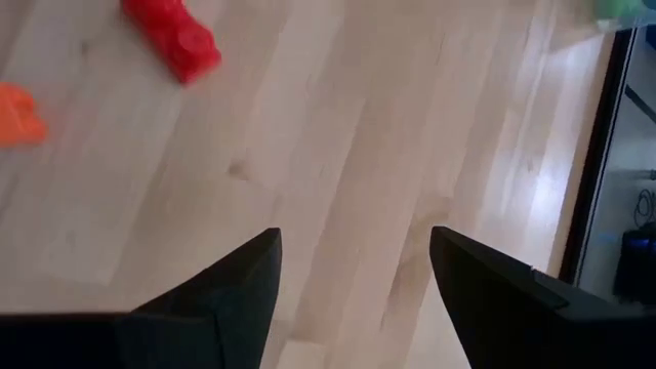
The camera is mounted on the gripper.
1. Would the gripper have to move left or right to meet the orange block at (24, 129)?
left
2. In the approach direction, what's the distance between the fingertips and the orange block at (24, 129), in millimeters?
approx. 85 millimeters
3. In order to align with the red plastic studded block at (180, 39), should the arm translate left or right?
left
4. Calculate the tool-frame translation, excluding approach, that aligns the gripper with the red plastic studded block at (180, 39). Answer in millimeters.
102 millimeters left, 68 millimeters up
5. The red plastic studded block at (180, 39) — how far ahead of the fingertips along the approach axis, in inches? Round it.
approx. 5 inches
